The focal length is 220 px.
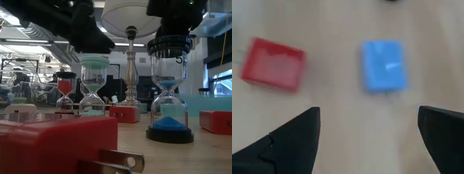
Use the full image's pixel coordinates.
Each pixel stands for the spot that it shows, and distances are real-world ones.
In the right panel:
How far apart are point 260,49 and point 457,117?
201 millimetres

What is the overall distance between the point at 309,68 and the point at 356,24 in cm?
8.4

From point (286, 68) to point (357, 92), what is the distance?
8.7cm

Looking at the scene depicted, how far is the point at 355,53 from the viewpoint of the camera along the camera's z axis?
271mm

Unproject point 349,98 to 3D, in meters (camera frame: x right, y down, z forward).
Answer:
(0.002, 0.014, 0.259)

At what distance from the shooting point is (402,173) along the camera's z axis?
252mm

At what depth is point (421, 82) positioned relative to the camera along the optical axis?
0.278 m

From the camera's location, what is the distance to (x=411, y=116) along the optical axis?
0.876 ft

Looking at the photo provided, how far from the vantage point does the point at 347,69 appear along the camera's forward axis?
0.870 feet

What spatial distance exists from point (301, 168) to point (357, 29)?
225mm

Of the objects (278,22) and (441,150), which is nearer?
(441,150)

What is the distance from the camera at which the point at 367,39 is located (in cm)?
27.7

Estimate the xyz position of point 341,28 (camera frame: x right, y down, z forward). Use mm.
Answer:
(-8, -75, 274)

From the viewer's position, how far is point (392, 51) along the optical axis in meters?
0.249

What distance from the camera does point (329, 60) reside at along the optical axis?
0.864 feet

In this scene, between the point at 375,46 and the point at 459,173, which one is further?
the point at 375,46

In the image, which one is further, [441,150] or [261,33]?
[261,33]
